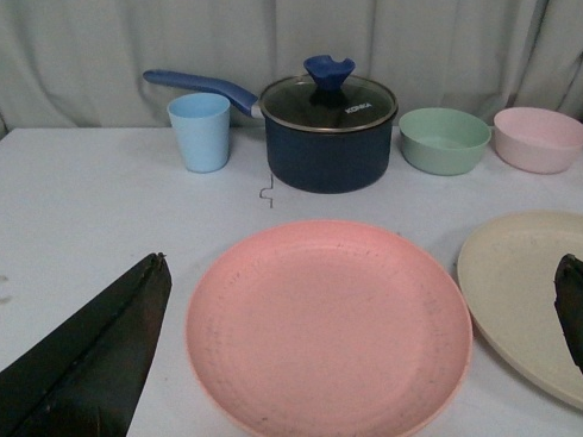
remaining end effector advance to the pink plate at (328, 329) (mm):
199
L/R of the beige plate at (512, 255) w.r.t. gripper:
right
gripper approach offset of the beige plate at (512, 255) (mm):
281
up/down move to align with the pink plate at (328, 329) (tool frame) (mm; count up as positive):
-257
